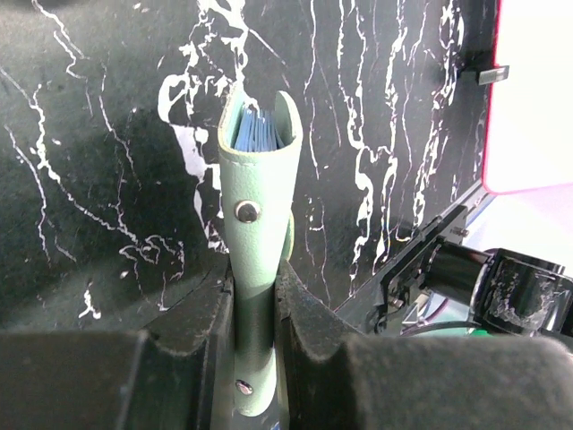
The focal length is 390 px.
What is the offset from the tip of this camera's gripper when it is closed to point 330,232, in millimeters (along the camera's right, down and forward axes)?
(45, -6, 146)

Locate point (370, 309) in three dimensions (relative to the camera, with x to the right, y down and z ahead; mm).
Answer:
(83, 94, 391)

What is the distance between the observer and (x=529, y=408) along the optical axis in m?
0.03

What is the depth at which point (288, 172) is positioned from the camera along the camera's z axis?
9.8cm

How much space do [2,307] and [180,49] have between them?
4.89 inches

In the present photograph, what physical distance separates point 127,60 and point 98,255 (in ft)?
0.27

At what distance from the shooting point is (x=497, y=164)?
0.44 meters

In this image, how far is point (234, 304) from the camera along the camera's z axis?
12.0 cm

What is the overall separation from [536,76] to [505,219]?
1.163 feet

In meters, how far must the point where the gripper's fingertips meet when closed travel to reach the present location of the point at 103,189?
0.07

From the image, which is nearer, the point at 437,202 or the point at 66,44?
the point at 66,44

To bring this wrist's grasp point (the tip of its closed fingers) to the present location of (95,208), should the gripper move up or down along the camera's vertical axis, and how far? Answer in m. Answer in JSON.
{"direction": "up", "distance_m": 0.022}

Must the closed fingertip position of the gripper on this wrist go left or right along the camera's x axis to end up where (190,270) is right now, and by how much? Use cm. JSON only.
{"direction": "left", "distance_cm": 3.8}

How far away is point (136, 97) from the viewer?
15.4 centimetres

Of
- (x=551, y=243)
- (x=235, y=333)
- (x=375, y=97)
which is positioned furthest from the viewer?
(x=551, y=243)

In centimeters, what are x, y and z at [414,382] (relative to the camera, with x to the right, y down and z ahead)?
(1.0, 1.3, 3.1)

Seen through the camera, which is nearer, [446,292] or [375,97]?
[375,97]

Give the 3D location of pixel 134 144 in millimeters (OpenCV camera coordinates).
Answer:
(-64, -29, 158)

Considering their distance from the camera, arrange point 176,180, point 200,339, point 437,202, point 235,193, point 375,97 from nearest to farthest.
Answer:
point 200,339 < point 235,193 < point 176,180 < point 375,97 < point 437,202

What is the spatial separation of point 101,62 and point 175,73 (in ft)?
0.10

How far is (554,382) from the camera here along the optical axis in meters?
0.03

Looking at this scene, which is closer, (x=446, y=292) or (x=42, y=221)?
(x=42, y=221)

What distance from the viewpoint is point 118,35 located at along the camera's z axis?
14.2 centimetres

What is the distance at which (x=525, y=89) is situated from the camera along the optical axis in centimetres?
39.8

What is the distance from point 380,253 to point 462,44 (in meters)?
0.22

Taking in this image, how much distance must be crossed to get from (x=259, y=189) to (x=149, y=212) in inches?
3.72

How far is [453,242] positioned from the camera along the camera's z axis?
1.640ft
